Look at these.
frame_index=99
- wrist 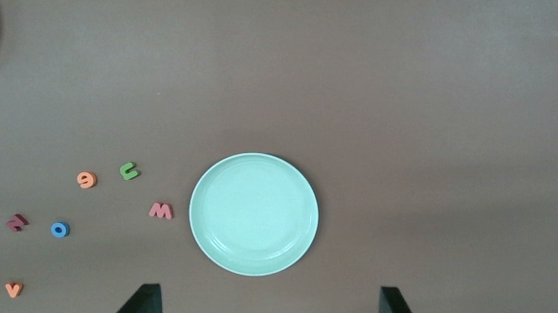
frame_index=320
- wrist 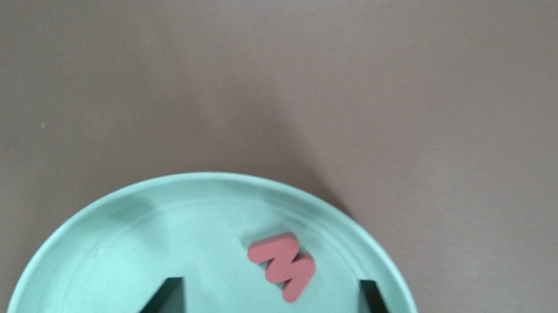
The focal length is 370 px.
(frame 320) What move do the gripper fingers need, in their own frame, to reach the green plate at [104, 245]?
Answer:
Left 8.1 cm / up 1.8 cm / forward 1.4 cm
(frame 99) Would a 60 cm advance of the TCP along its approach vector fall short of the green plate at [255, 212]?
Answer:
No
